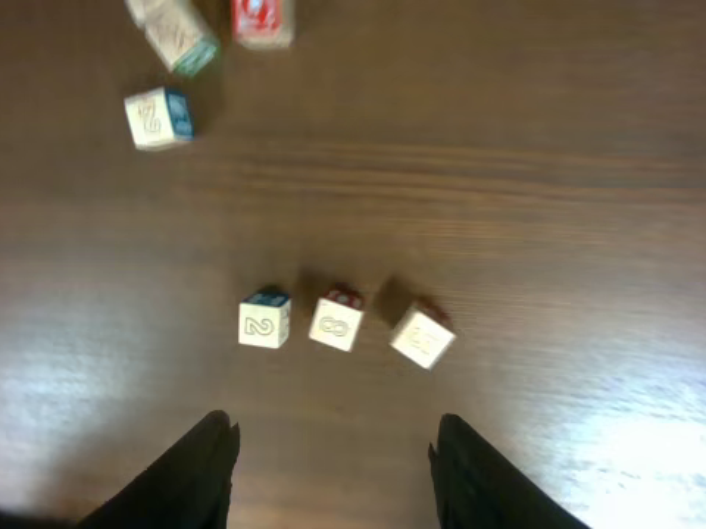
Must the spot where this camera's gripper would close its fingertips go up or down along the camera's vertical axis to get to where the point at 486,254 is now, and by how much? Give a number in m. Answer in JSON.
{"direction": "up", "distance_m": 0.041}

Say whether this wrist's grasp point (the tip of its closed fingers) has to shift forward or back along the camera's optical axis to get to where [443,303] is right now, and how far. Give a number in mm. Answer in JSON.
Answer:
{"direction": "forward", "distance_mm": 246}

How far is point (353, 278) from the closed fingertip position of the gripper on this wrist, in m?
0.253

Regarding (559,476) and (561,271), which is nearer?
(561,271)

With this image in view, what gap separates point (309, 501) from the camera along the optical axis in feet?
1.272

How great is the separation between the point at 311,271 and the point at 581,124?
20.4 centimetres

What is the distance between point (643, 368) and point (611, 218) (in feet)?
0.344

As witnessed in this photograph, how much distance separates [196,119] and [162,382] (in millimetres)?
213

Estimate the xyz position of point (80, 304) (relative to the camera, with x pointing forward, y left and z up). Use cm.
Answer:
(38.5, 22.7, -3.4)

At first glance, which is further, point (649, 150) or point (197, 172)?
point (197, 172)

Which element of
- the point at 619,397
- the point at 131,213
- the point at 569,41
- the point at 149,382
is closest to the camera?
the point at 569,41

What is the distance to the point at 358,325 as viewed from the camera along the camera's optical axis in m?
0.320

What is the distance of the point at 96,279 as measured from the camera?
0.379 m

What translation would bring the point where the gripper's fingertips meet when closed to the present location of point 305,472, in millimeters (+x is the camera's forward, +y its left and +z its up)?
(289, 34, -134)

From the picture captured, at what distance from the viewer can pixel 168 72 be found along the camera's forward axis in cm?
33.8

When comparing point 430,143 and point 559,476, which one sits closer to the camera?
point 430,143

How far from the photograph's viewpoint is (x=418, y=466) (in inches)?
14.46

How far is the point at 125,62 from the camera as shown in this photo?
0.341 meters

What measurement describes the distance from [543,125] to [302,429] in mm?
281

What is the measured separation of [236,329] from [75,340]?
5.77 inches

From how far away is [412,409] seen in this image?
1.179 ft

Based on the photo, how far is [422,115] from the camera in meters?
0.319

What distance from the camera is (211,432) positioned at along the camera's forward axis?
0.081 meters

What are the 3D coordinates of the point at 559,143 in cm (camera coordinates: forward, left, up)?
(31.0, -13.2, 7.8)

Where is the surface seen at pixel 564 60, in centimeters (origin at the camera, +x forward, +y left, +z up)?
(30.1, -13.1, 12.7)

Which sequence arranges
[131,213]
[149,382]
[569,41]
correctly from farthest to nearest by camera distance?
[149,382], [131,213], [569,41]

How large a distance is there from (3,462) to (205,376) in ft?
0.770
